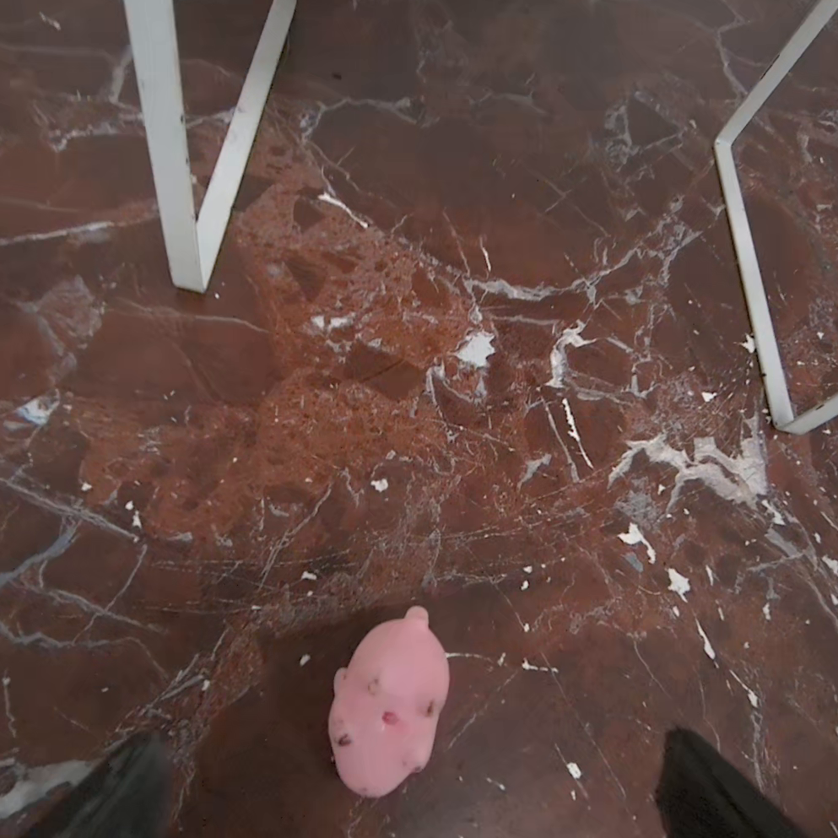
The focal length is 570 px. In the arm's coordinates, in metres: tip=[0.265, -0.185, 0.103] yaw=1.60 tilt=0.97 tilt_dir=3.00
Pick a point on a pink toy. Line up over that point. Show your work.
Pink toy: pixel (395, 677)
Going straight down, the gripper lands at: (340, 767)
Offset right in the picture ≈ 0.011 m
Offset up in the picture ≈ 0.021 m
Picture right, in the arm's axes = (cos(yaw), sin(yaw)) = (cos(1.60), sin(1.60)) = (-0.029, 1.000)
Picture up, in the arm's axes = (-sin(yaw), cos(yaw)) = (-1.000, -0.029)
Move = offset right × picture right + offset up × picture up = 0.011 × (-0.029, 1.000) + 0.021 × (-1.000, -0.029) = (-0.021, 0.010) m
Target = tip + move = (0.265, -0.185) + (-0.021, 0.010) = (0.244, -0.175) m
Distance to move = √((-0.021)² + 0.010²) = 0.023 m
Lined up before the move (within 0.02 m)? 0.023 ≥ 0.02, so no
